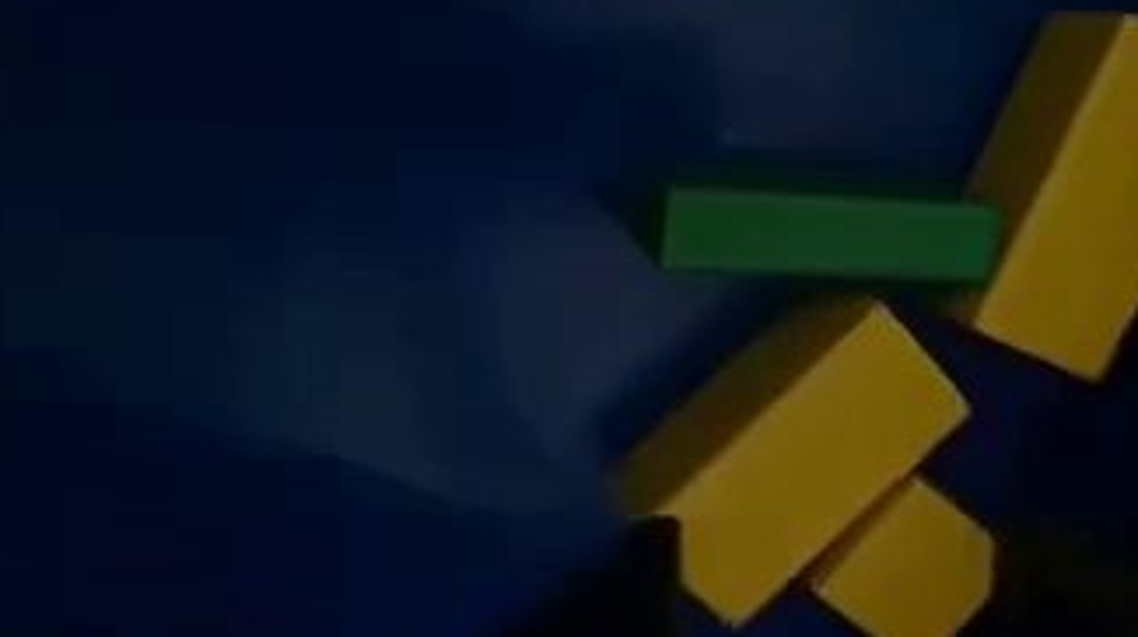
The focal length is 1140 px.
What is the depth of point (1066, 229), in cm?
19.6
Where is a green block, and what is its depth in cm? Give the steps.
Location: (737, 232)
Endpoints: (661, 226), (1000, 244)
Size in pixels = sqrt((1000 - 661)^2 + (244 - 226)^2) = 339 px
Physical size ≈ 5.8 cm
Depth = focal length * physical size / size in pixels = 1140 * 5.8 / 339 = 19.5 cm
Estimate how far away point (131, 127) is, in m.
0.18
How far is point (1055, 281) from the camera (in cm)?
19.9
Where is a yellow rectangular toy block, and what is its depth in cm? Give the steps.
Location: (908, 572)
Endpoints: (860, 625), (966, 519)
Size in pixels = sqrt((966 - 860)^2 + (625 - 519)^2) = 150 px
Physical size ≈ 2.8 cm
Depth = focal length * physical size / size in pixels = 1140 * 2.8 / 150 = 21.3 cm
